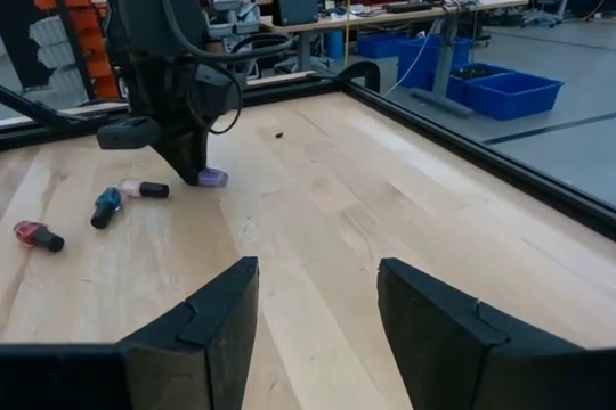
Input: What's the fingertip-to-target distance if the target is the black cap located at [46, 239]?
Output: about 33.1 cm
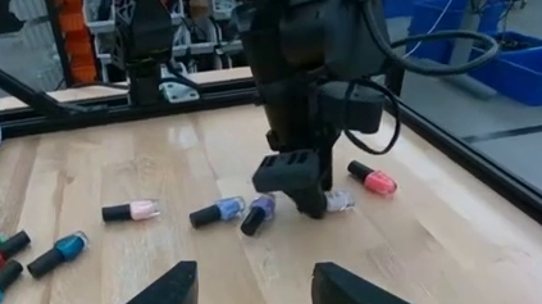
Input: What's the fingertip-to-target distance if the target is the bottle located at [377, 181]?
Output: about 40.5 cm
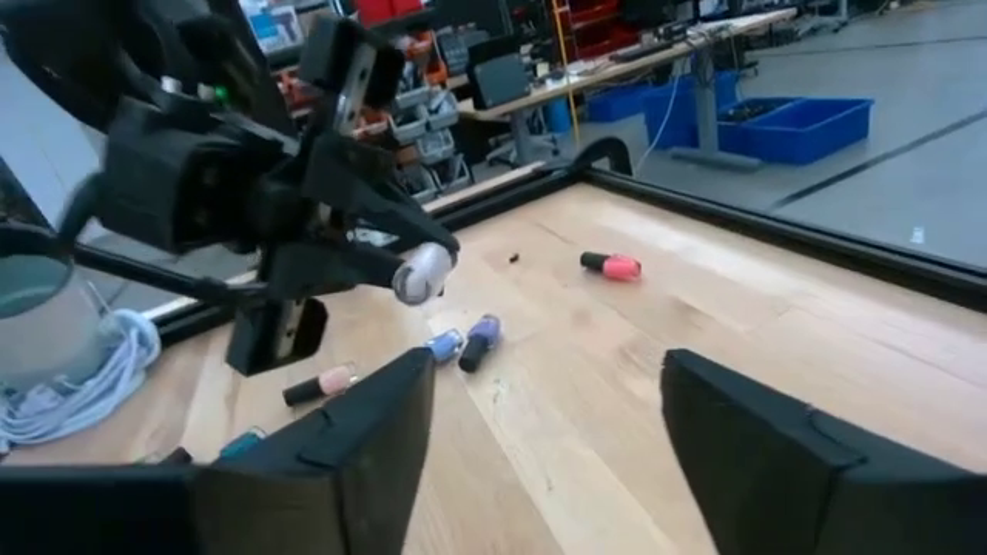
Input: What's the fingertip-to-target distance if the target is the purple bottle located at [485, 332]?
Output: about 30.7 cm
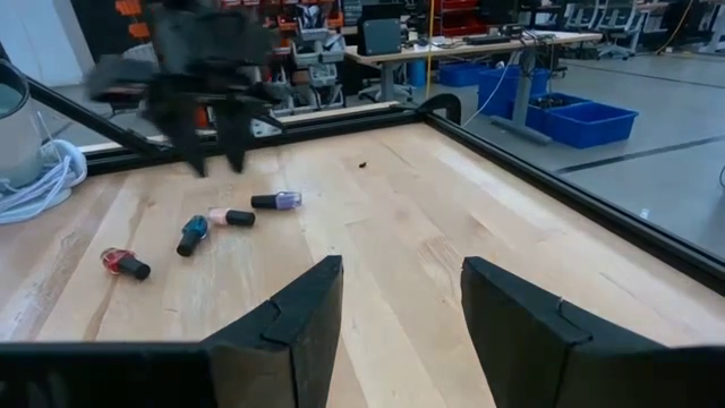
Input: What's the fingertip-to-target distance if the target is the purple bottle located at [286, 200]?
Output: about 36.1 cm
